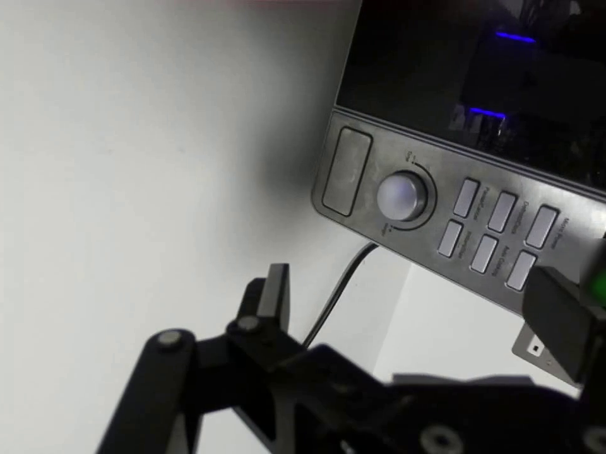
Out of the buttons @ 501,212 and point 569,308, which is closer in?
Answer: Point 569,308, by the look of it.
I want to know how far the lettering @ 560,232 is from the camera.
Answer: It's 8.8 inches away.
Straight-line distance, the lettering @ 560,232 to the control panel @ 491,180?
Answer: approx 1.8 inches
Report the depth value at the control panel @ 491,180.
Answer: Maybe 9.5 inches.
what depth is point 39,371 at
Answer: About 9.1 inches from the camera.
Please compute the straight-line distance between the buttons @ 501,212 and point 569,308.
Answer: They're about 4.7 inches apart.
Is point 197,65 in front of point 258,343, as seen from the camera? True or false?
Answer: False.
